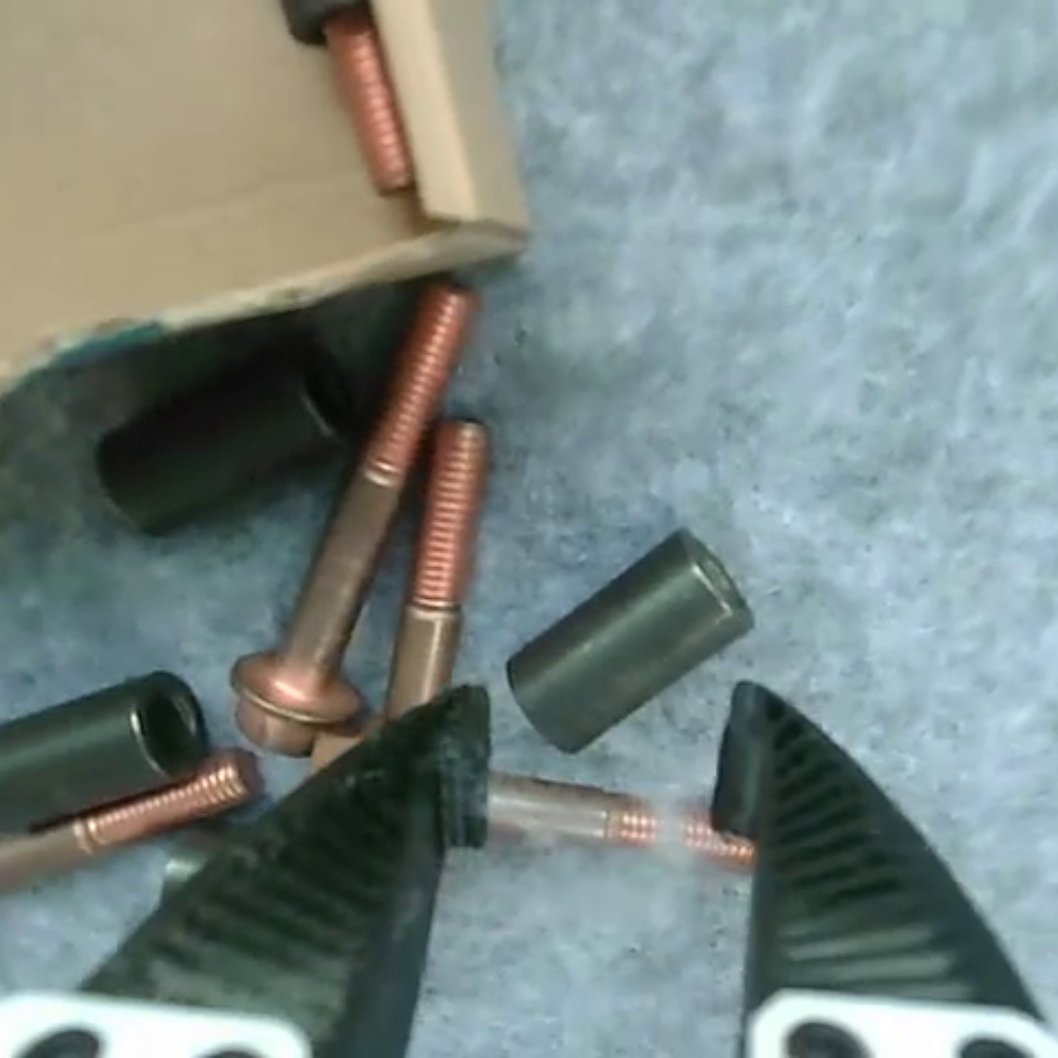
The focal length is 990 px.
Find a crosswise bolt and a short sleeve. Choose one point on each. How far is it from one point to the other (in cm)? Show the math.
Crosswise bolt: pixel (598, 823), depth ~ 16.2 cm
Short sleeve: pixel (627, 640), depth ~ 14.5 cm
Gap across the image ~ 3.2 cm
Depth gap = 16.2 - 14.5 = 1.7 cm
Total distance = sqrt(gap across the image**2 + depth gap**2) = sqrt(3.2**2 + 1.7**2) = 3.6 cm
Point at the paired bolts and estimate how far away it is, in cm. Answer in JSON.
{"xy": [364, 519], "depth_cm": 15.0}
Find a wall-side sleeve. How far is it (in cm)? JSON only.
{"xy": [219, 452], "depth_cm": 14.2}
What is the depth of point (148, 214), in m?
0.15
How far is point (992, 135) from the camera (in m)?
0.13
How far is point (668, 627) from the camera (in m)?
0.14
